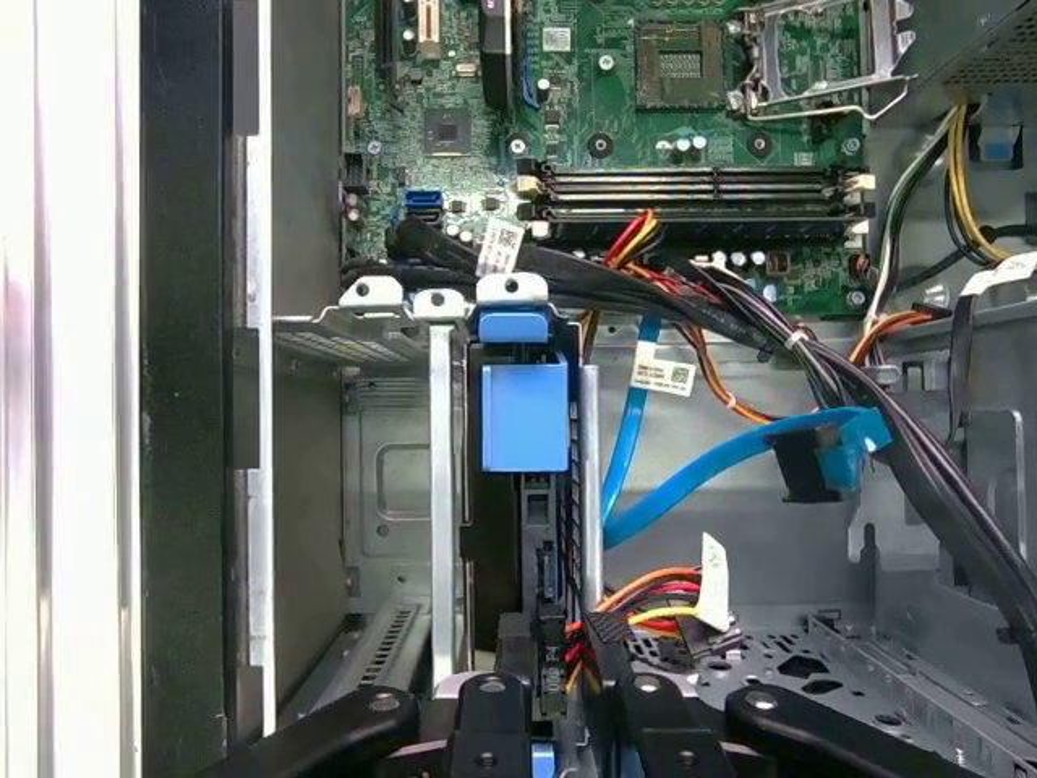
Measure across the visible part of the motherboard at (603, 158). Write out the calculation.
Physical size ≈ 24.2 cm
Edge pixels: (342, 158), (864, 158)
Apparent size = 864 − 342 = 522 px
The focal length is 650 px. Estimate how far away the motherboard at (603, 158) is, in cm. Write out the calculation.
Distance from the camera = focal length × physical size ÷ apparent size = 650 × 24.2 ÷ 522 = 30.1 cm
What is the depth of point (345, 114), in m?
0.298
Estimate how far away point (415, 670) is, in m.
0.225
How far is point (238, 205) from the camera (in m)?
0.144
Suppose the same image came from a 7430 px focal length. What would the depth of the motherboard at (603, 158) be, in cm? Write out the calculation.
Distance from the camera = focal length × physical size ÷ apparent size = 7430 × 24.2 ÷ 522 = 344.5 cm
